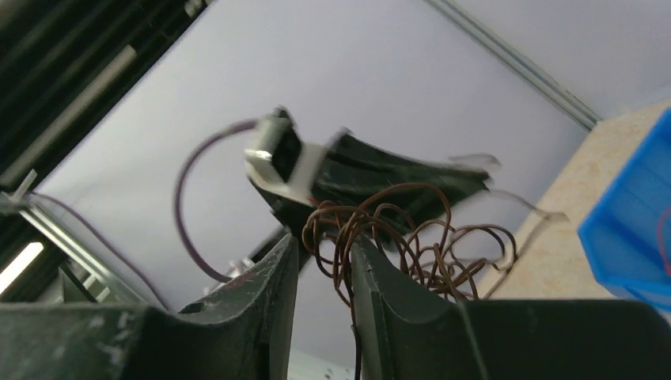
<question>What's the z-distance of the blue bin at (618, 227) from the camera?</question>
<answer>41.2 cm</answer>
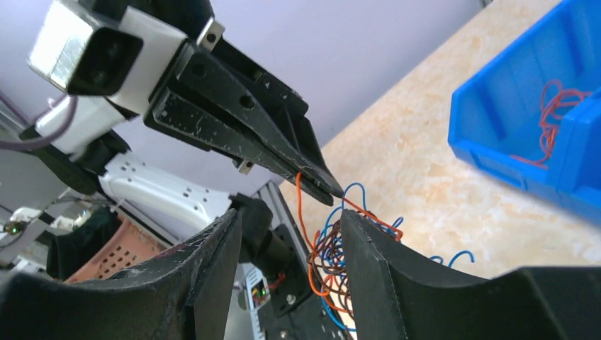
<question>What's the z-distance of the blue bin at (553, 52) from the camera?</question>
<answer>39.4 cm</answer>
